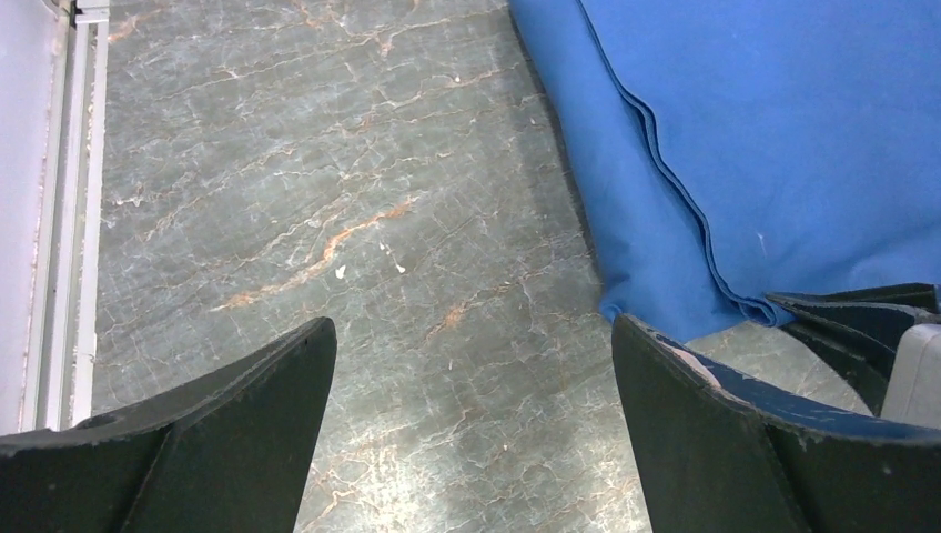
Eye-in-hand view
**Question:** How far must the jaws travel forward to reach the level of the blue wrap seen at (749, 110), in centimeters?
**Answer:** 24.1

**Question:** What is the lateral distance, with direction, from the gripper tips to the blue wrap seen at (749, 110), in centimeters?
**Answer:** right by 21.1

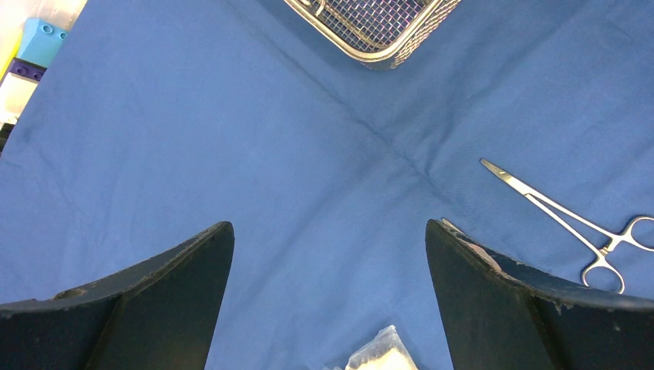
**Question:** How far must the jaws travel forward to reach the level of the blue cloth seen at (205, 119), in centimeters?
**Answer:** 19.6

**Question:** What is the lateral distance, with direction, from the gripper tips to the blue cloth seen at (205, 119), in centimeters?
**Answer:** left by 13.0

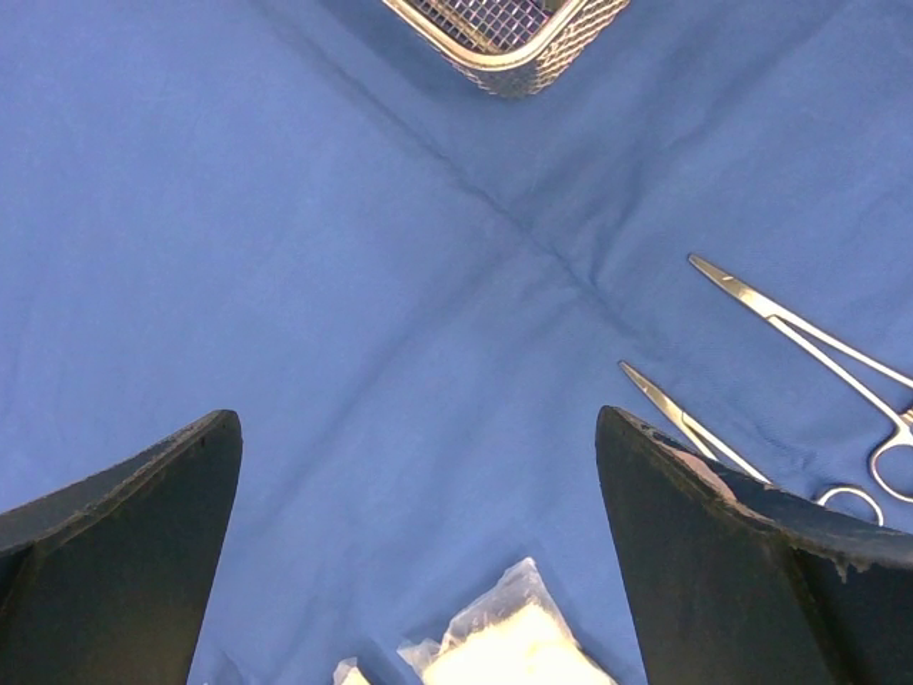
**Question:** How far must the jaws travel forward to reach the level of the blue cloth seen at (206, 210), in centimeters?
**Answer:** 20.7

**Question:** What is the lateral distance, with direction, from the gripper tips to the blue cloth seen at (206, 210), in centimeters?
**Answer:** left by 12.3

